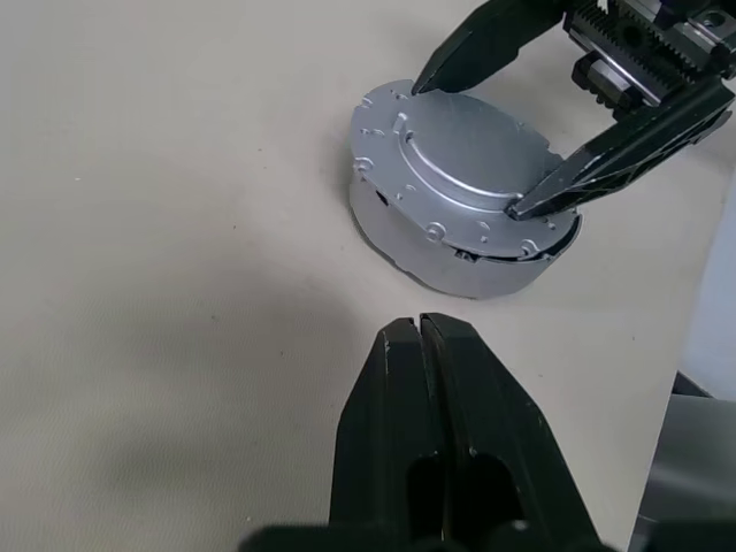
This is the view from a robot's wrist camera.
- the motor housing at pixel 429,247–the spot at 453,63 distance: 7.8 cm
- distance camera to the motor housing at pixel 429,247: 15.5 cm
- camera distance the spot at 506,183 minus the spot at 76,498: 5.1 cm
